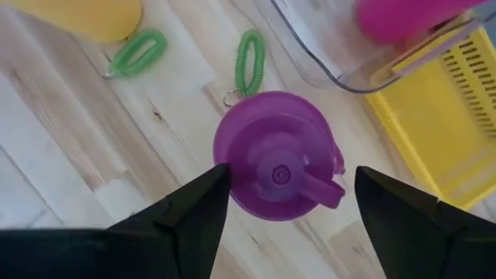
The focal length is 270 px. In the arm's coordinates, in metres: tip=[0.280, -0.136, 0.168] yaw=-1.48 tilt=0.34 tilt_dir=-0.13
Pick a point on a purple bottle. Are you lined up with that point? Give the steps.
Purple bottle: at (273, 141)
Going straight down, the gripper lands at: (294, 175)
Gap right in the image ~ -0.008 m
Gap up in the image ~ 0.014 m
Image right, in the arm's axes = (cos(yaw), sin(yaw)) = (cos(-1.48), sin(-1.48)) = (0.091, -0.996)
Image up, in the arm's axes = (-sin(yaw), cos(yaw)) = (0.996, 0.091)
Move = gap right * image right + gap up * image up = -0.008 * (0.091, -0.996) + 0.014 * (0.996, 0.091) = (0.013, 0.009) m
New position = tip + move = (0.280, -0.136) + (0.013, 0.009) = (0.293, -0.127) m
Distance to move = sqrt(0.013**2 + 0.009**2) = 0.016 m
Lined up (within 0.02 m)? 0.016 < 0.02, so yes
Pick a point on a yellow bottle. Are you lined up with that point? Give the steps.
Yellow bottle: at (92, 6)
Going straight down, the gripper lands at: (294, 175)
Gap right in the image ~ -0.134 m
Gap up in the image ~ 0.107 m
Image right, in the arm's axes = (cos(yaw), sin(yaw)) = (cos(-1.48), sin(-1.48)) = (0.091, -0.996)
Image up, in the arm's axes = (-sin(yaw), cos(yaw)) = (0.996, 0.091)
Move = gap right * image right + gap up * image up = -0.134 * (0.091, -0.996) + 0.107 * (0.996, 0.091) = (0.094, 0.143) m
New position = tip + move = (0.280, -0.136) + (0.094, 0.143) = (0.374, 0.007) m
Distance to move = sqrt(0.094**2 + 0.143**2) = 0.171 m
Lined up (within 0.02 m)? 0.171 >= 0.02, so no
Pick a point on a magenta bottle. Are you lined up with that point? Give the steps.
Magenta bottle: at (404, 4)
Going straight down, the gripper lands at: (294, 175)
Gap right in the image ~ 0.104 m
Gap up in the image ~ 0.115 m
Image right, in the arm's axes = (cos(yaw), sin(yaw)) = (cos(-1.48), sin(-1.48)) = (0.091, -0.996)
Image up, in the arm's axes = (-sin(yaw), cos(yaw)) = (0.996, 0.091)
Move = gap right * image right + gap up * image up = 0.104 * (0.091, -0.996) + 0.115 * (0.996, 0.091) = (0.124, -0.093) m
New position = tip + move = (0.280, -0.136) + (0.124, -0.093) = (0.404, -0.229) m
Distance to move = sqrt(0.124**2 + (-0.093)**2) = 0.155 m
Lined up (within 0.02 m)? 0.155 >= 0.02, so no
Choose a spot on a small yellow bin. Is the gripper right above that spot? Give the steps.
Small yellow bin: at (452, 112)
Going straight down, the gripper lands at: (294, 175)
Gap right in the image ~ 0.210 m
Gap up in the image ~ 0.034 m
Image right, in the arm's axes = (cos(yaw), sin(yaw)) = (cos(-1.48), sin(-1.48)) = (0.091, -0.996)
Image up, in the arm's axes = (-sin(yaw), cos(yaw)) = (0.996, 0.091)
Move = gap right * image right + gap up * image up = 0.210 * (0.091, -0.996) + 0.034 * (0.996, 0.091) = (0.053, -0.206) m
New position = tip + move = (0.280, -0.136) + (0.053, -0.206) = (0.333, -0.342) m
Distance to move = sqrt(0.053**2 + (-0.206)**2) = 0.213 m
Lined up (within 0.02 m)? 0.213 >= 0.02, so no
